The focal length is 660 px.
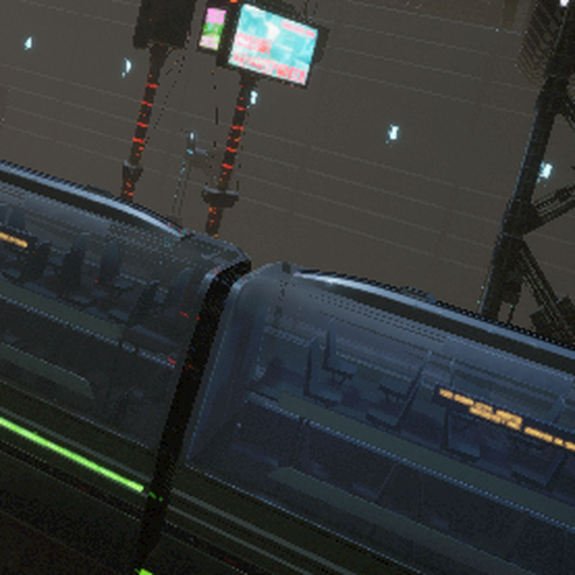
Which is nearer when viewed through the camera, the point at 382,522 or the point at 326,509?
the point at 382,522

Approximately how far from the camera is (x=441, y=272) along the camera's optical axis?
26.1m

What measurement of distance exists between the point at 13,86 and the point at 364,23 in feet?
56.0

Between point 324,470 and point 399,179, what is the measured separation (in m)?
16.2

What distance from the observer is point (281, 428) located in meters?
12.4

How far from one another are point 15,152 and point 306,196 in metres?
14.6

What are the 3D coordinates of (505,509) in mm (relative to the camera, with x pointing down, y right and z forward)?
(3350, 3402, 11609)

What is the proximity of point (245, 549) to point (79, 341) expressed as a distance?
540cm

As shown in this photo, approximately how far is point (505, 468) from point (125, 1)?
2524 cm

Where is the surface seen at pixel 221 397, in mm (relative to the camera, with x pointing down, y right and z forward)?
(1598, -1054, 10746)

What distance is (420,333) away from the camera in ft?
88.4

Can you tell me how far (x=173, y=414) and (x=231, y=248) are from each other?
18.6 metres

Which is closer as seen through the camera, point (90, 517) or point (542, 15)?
point (90, 517)

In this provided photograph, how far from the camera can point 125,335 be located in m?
10.8

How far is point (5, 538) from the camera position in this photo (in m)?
12.4

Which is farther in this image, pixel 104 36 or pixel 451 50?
pixel 104 36

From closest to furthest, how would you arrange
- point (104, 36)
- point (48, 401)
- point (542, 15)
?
1. point (48, 401)
2. point (542, 15)
3. point (104, 36)

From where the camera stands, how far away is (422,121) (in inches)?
996

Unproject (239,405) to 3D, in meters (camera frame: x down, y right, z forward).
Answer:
(1.93, -0.86, 12.10)

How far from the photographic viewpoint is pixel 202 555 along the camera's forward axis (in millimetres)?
10342

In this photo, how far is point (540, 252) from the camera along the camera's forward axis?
81.9 ft

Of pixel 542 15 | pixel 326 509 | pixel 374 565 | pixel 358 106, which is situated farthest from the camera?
pixel 358 106

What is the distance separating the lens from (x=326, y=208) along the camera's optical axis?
26.8 metres
